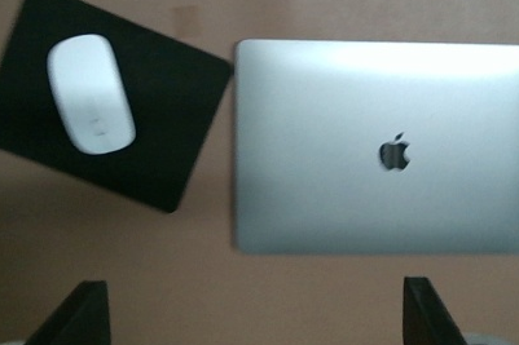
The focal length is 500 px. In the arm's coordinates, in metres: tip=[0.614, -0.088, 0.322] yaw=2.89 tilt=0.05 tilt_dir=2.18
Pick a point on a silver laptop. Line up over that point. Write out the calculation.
Silver laptop: at (377, 146)
Spot straight below the gripper: (267, 125)
Gap right in the image ≈ 0.105 m
Gap up in the image ≈ -0.023 m
Image right, in the arm's axes = (cos(yaw), sin(yaw)) = (cos(2.89), sin(2.89)) = (-0.969, 0.249)
Image up, in the arm's axes = (-sin(yaw), cos(yaw)) = (-0.249, -0.969)
Move = gap right × image right + gap up × image up = 0.105 × (-0.969, 0.249) + (-0.023) × (-0.249, -0.969) = (-0.096, 0.048) m
Goal = tip + move = (0.614, -0.088) + (-0.096, 0.048) = (0.518, -0.040) m
Distance to move = √((-0.096)² + 0.048²) = 0.107 m
Already lined up (within 0.02 m)? 0.107 ≥ 0.02, so no
